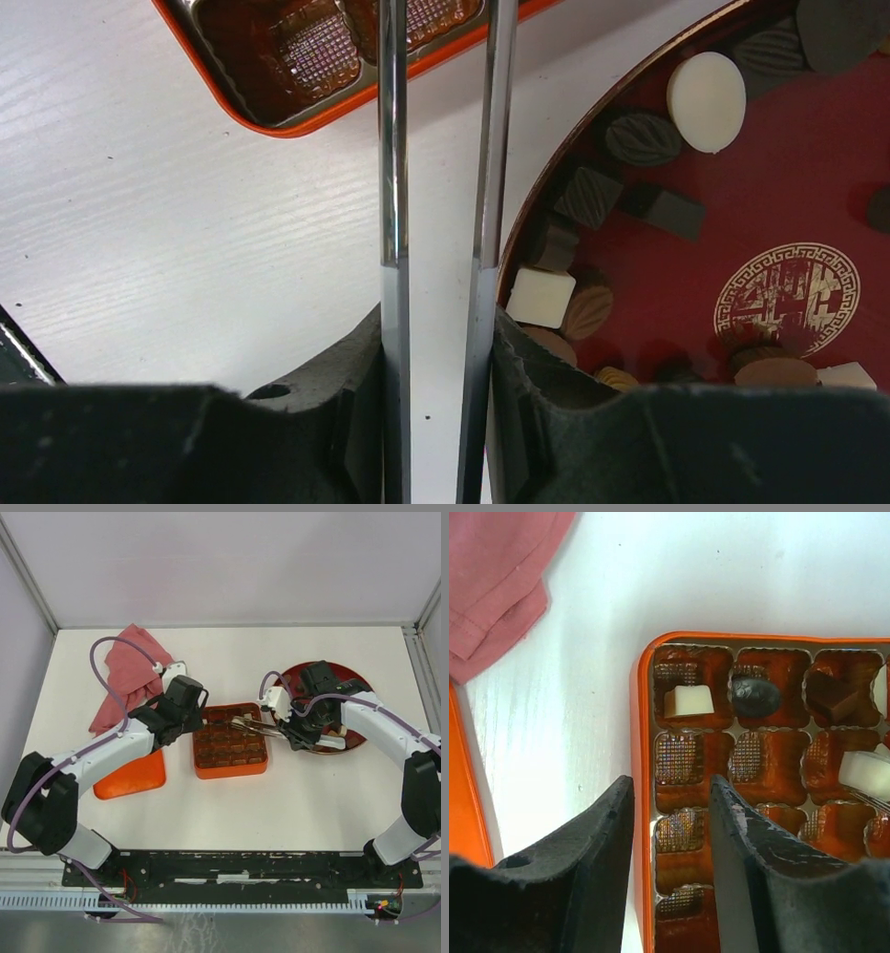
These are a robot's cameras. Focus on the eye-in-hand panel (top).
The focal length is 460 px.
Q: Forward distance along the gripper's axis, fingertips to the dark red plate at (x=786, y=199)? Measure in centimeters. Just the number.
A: 6.7
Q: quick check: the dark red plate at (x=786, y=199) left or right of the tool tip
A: right
